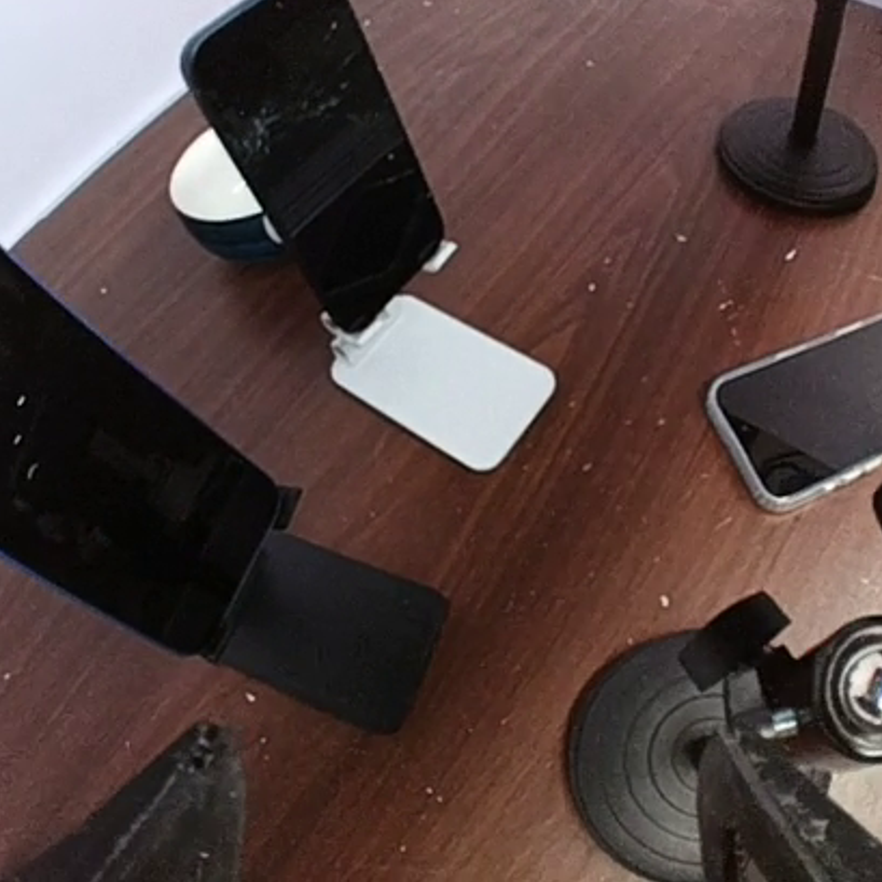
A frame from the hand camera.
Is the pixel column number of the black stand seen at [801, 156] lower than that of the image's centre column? No.
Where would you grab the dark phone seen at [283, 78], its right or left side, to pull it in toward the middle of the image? Right.
